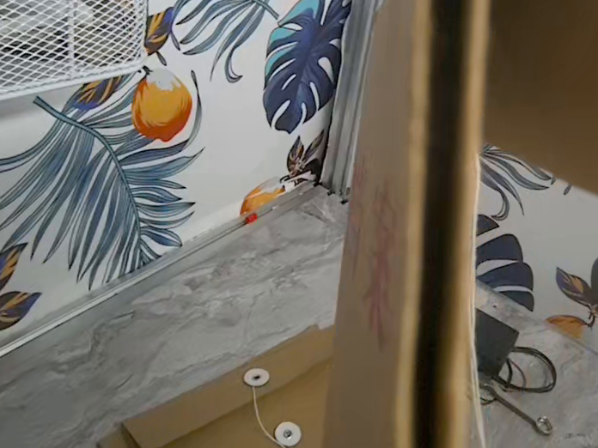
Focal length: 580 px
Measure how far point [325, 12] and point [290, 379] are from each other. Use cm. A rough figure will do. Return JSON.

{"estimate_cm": 46}

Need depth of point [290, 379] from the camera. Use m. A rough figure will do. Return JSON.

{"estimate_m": 0.61}

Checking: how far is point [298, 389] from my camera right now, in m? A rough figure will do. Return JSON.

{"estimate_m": 0.61}

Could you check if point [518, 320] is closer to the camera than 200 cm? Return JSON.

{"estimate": true}

